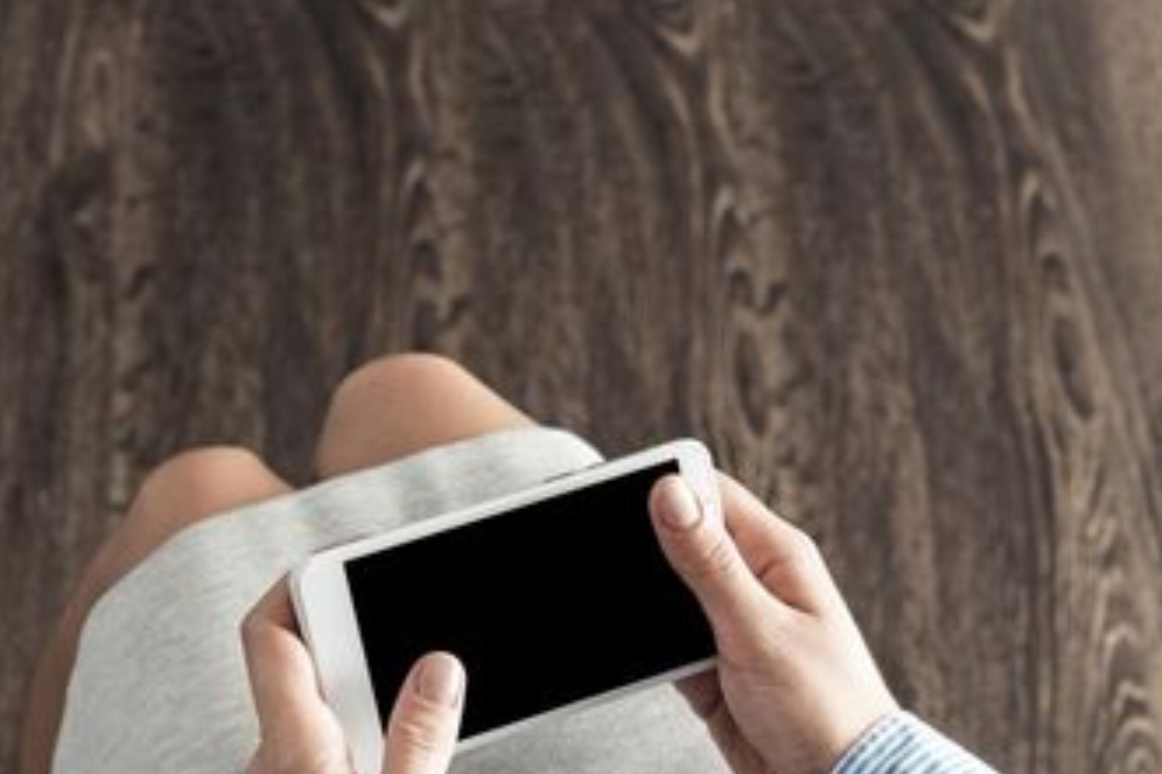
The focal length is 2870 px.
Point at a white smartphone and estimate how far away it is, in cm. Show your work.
Pixel: (509, 604)
Edges: (313, 656), (719, 513)
Size in pixels = √((719 − 313)² + (656 − 513)²) = 430 px
Actual size ≈ 14.0 cm
Distance from the camera = focal length × actual size ÷ size in pixels = 2870 × 14.0 ÷ 430 = 93.4 cm
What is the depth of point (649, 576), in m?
0.939
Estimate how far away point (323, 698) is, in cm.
92.2
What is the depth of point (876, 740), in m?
0.902
